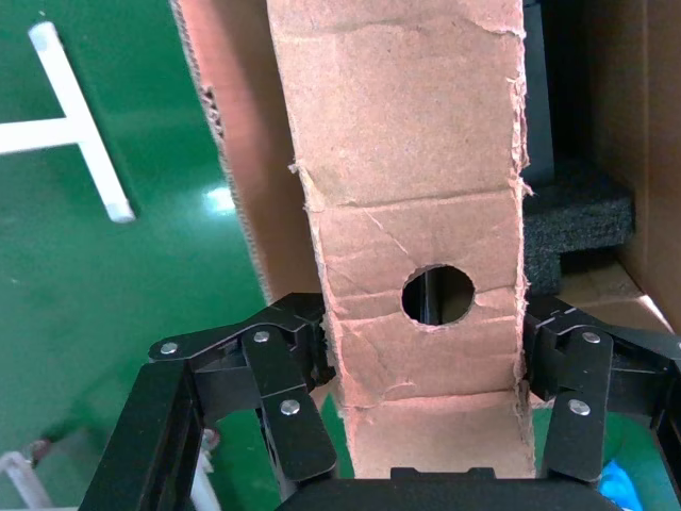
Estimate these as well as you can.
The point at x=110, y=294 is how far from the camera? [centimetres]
I'd estimate 140.3 centimetres.

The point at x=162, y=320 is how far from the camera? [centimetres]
I'd estimate 140.9 centimetres.

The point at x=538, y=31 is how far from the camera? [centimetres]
I'd estimate 43.7 centimetres.

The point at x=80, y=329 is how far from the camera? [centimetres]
I'd estimate 149.4 centimetres.

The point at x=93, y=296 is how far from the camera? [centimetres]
I'd estimate 141.9 centimetres.

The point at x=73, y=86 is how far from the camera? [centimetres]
I'd estimate 111.6 centimetres.

